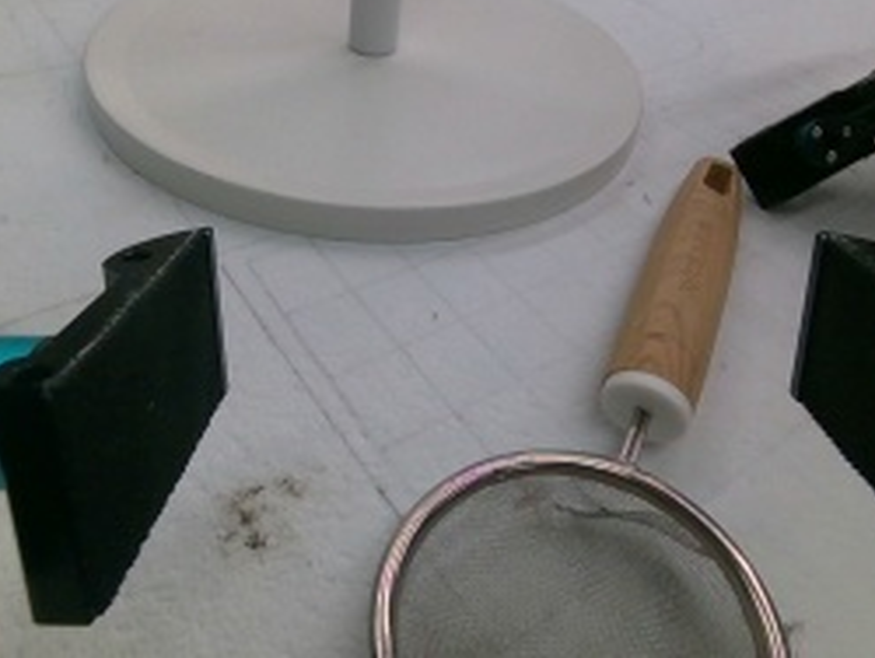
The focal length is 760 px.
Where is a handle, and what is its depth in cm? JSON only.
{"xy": [666, 337], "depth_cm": 18.0}
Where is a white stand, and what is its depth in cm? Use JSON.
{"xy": [358, 141], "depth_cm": 24.6}
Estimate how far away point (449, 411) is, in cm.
18.0
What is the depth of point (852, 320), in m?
0.091
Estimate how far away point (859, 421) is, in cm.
9.0
